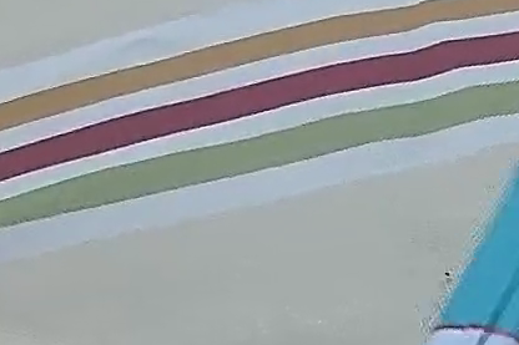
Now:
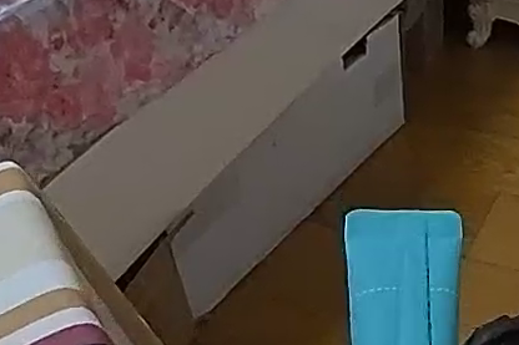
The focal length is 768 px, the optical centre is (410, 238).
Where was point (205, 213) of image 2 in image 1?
out of view
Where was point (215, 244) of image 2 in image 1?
out of view
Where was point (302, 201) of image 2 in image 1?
out of view
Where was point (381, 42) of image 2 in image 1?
out of view
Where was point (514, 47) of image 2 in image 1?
out of view
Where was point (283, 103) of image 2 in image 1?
out of view
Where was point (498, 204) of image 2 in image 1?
out of view
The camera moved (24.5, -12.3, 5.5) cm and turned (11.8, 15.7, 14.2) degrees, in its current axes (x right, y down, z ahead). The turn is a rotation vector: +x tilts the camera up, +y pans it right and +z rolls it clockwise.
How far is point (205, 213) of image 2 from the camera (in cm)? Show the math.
Same point in image 1: out of view, so can't triangulate
Estimated depth ≈ 106.6 cm
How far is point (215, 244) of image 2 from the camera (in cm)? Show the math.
Same point in image 1: out of view, so can't triangulate
Estimated depth ≈ 111.1 cm
